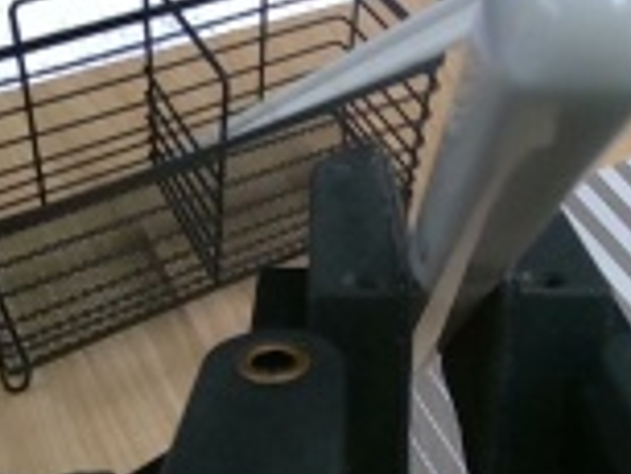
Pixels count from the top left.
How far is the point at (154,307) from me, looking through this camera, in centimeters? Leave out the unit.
42.9

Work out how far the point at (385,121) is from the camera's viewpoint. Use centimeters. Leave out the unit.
50.5

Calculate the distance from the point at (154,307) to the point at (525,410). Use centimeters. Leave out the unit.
36.2

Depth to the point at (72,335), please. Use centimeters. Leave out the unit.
41.8

